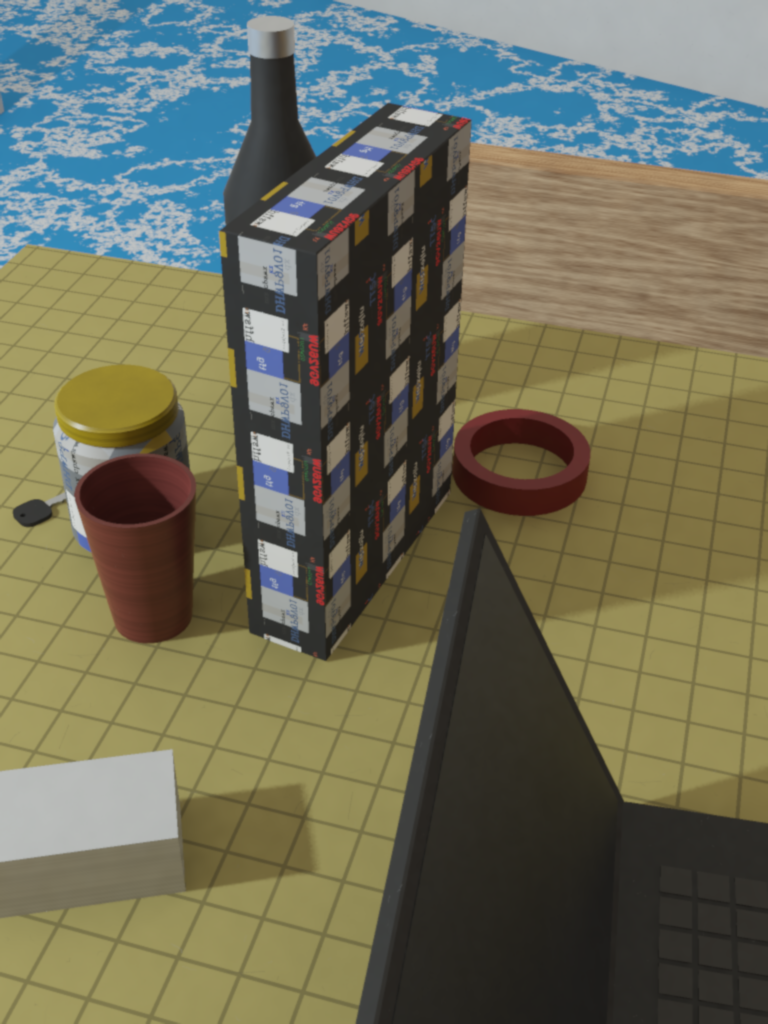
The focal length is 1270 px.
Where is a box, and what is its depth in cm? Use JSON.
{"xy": [345, 367], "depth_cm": 68.1}
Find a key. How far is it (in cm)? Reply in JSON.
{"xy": [36, 511], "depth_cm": 89.2}
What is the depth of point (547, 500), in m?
0.895
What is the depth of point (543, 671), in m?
0.614
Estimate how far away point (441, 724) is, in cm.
48.6
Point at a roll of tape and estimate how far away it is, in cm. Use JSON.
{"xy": [514, 489], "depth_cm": 88.7}
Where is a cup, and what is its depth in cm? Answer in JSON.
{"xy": [142, 552], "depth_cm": 73.9}
